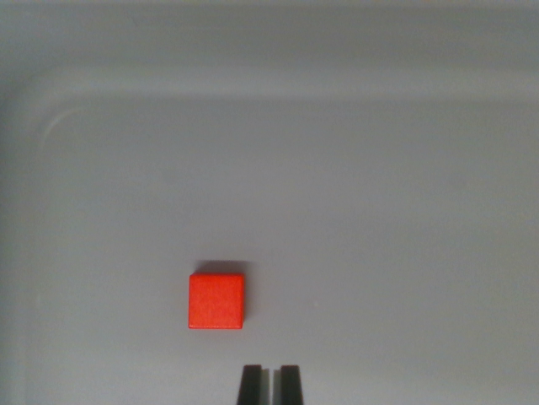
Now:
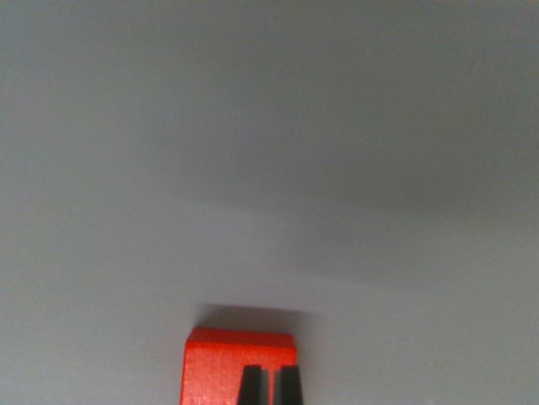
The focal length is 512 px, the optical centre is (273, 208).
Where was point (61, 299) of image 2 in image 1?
[128, 263]
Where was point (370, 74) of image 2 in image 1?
[273, 140]
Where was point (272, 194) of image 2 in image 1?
[229, 203]
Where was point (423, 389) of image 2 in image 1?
[312, 297]
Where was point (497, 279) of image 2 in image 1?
[345, 239]
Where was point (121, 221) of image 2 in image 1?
[155, 222]
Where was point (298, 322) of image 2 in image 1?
[246, 267]
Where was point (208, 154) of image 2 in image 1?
[195, 186]
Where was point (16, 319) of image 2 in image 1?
[106, 274]
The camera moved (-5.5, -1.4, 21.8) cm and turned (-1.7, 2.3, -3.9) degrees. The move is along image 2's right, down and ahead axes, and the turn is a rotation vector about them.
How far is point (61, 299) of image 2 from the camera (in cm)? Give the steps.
Same point in image 1: (128, 263)
Lens distortion: small
Corrected for the turn = (128, 263) rotated by (1.7, -2.3, 3.9) degrees = (103, 237)
Disparity in y = 237 − 299 = -62 px
Pixels from centre = 237 − 208 = 29 px
Depth = (focal length × move down − pixels from centre × move ahead) ÷ disparity = (512 × (-1.4) − 29 × 21.8) ÷ (-62) = (-716.8 − 632.2) ÷ (-62) = -1349 ÷ (-62) = 21.8 cm
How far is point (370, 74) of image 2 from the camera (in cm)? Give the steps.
Same point in image 1: (273, 140)
Lens distortion: small
Corrected for the turn = (273, 140) rotated by (1.7, -2.3, 3.9) degrees = (258, 124)
Disparity in x = 258 − 370 = -112 px
Pixels from centre = 258 − 273 = -15 px
Depth = (focal length × move right − pixels from centre × move ahead) ÷ disparity = (512 × (-5.5) − (-15) × 21.8) ÷ (-112) = (-2816 − (-327)) ÷ (-112) = -2489 ÷ (-112) = 22.2 cm
